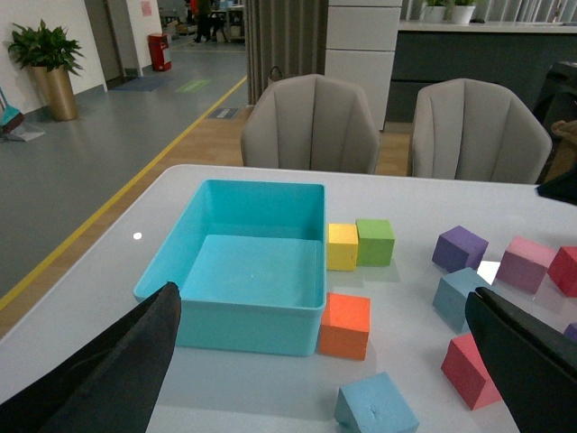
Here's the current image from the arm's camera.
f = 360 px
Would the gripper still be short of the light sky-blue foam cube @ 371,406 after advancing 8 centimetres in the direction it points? yes
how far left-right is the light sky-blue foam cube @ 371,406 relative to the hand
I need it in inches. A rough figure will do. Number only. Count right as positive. 3
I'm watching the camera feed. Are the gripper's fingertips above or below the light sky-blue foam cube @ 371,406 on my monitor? above
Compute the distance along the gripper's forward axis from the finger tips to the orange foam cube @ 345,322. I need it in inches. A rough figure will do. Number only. 10
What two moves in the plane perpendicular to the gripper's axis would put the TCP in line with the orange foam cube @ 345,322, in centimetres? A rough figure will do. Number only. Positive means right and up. 6, -27
